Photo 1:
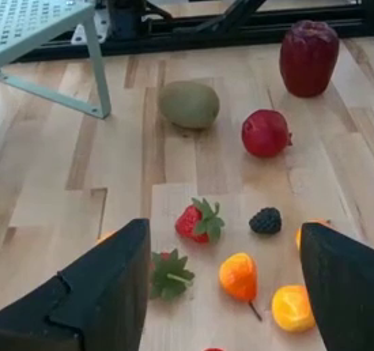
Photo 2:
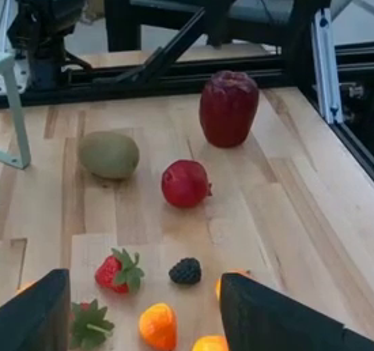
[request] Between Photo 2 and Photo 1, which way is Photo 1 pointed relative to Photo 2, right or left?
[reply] left
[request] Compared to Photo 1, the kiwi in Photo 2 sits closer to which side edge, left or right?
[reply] left
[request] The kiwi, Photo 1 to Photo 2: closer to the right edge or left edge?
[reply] left edge
